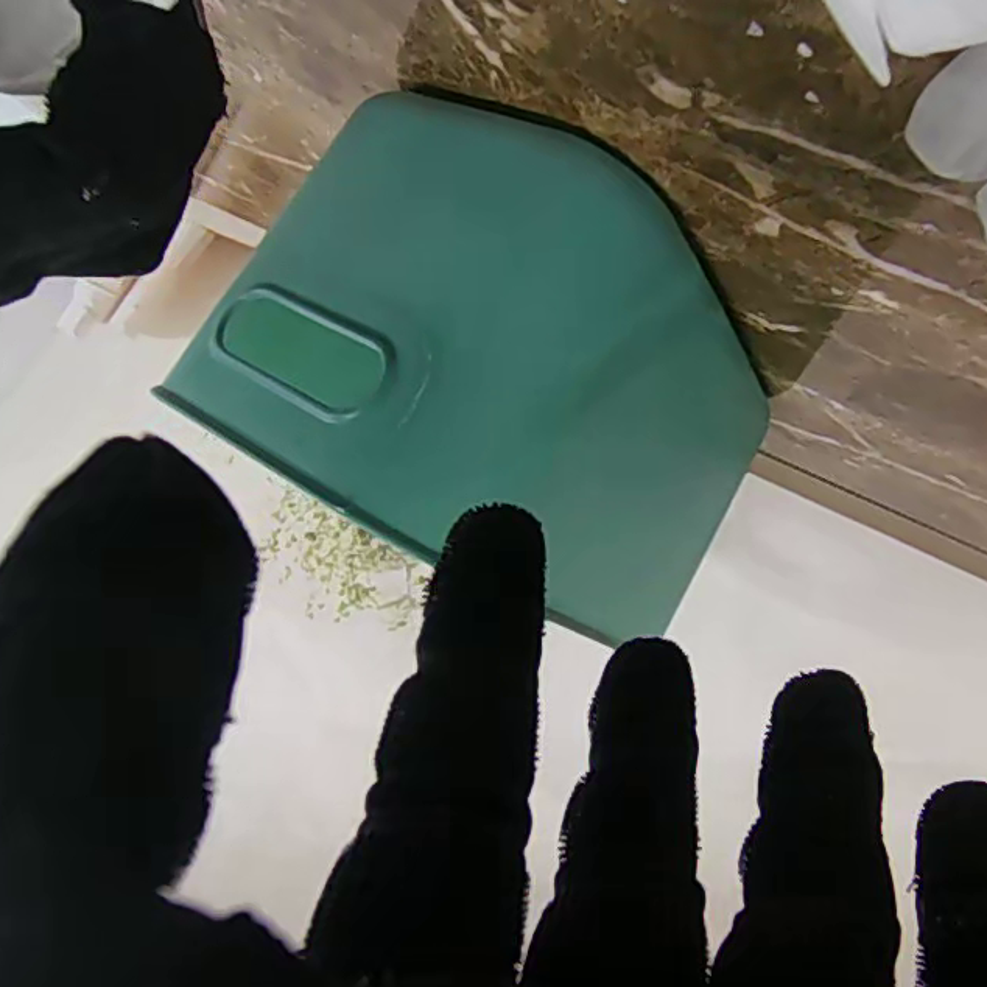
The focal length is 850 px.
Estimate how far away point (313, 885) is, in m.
0.679
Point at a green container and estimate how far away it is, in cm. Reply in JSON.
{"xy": [463, 352], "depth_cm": 26.3}
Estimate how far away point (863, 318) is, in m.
0.296
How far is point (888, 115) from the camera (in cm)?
19.5
